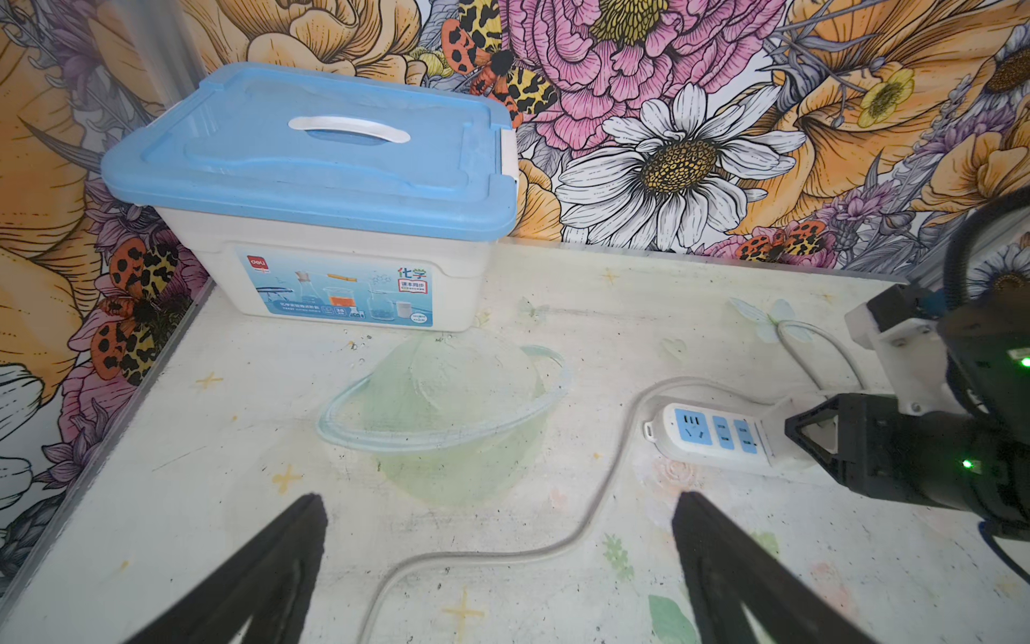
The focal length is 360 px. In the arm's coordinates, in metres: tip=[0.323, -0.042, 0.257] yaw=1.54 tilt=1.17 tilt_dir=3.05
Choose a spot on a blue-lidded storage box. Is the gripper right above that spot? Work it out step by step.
Blue-lidded storage box: at (334, 189)
Spot straight below the gripper: (460, 595)
Gap right in the picture ~ -0.132 m
Gap up in the picture ~ 0.243 m
Picture right, in the arm's axes = (cos(yaw), sin(yaw)) = (cos(1.54), sin(1.54)) = (0.031, 1.000)
Picture up, in the arm's axes = (-sin(yaw), cos(yaw)) = (-1.000, 0.031)
Move = gap right * picture right + gap up * picture up = -0.132 * (0.031, 1.000) + 0.243 * (-1.000, 0.031) = (-0.247, -0.124) m
Target = tip + move = (0.323, -0.042) + (-0.247, -0.124) = (0.076, -0.166) m
Length of the move = sqrt((-0.247)**2 + (-0.124)**2) = 0.276 m
Lined up (within 0.02 m)? 0.276 >= 0.02, so no
